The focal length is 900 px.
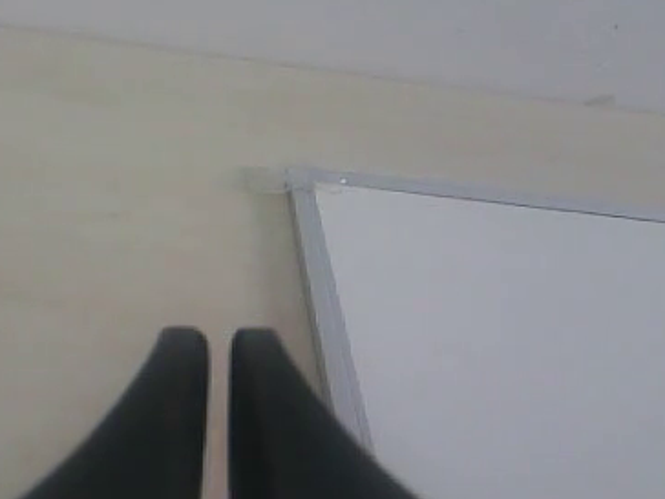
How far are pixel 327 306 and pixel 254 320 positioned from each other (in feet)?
0.132

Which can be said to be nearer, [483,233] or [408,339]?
[408,339]

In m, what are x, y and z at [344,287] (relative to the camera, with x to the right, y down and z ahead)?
(0.006, 0.020, 0.468)

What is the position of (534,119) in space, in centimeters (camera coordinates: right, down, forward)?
(15.0, -9.8, 68.9)

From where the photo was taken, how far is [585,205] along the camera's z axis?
0.594m

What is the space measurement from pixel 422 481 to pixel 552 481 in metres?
0.057

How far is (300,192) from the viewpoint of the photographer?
1.743 feet

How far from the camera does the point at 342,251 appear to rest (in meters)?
0.495

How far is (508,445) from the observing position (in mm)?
406

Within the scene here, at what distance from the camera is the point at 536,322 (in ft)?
1.579

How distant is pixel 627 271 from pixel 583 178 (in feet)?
0.340

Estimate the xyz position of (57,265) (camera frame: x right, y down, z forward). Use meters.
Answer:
(-0.135, 0.008, 0.433)

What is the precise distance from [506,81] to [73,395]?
1.506 feet

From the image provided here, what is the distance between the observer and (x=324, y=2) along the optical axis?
2.119 ft

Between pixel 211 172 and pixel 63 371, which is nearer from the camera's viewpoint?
pixel 63 371

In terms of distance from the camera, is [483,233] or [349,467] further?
[483,233]

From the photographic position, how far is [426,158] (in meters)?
0.605

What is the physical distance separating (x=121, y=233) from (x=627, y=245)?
0.993 ft

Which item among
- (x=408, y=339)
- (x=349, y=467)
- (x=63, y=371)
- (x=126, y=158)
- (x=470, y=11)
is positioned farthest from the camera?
(x=470, y=11)

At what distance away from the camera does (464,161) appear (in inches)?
24.07

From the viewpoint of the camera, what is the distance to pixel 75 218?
46.7cm

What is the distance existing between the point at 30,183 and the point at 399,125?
268 millimetres

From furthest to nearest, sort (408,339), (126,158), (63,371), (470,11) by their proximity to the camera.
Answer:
(470,11)
(126,158)
(408,339)
(63,371)
